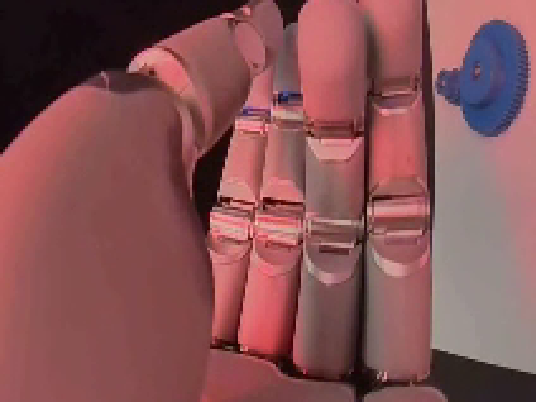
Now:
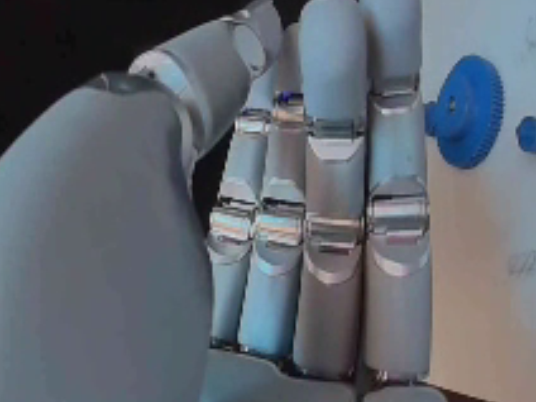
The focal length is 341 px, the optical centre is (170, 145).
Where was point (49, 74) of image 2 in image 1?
[60, 61]
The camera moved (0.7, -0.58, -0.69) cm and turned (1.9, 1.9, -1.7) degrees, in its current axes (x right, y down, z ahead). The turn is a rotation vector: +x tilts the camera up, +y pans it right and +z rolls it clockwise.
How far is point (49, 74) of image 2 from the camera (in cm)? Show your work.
Same point in image 1: (60, 61)
Lens distortion: too large to triangulate
Depth ≈ 68.3 cm
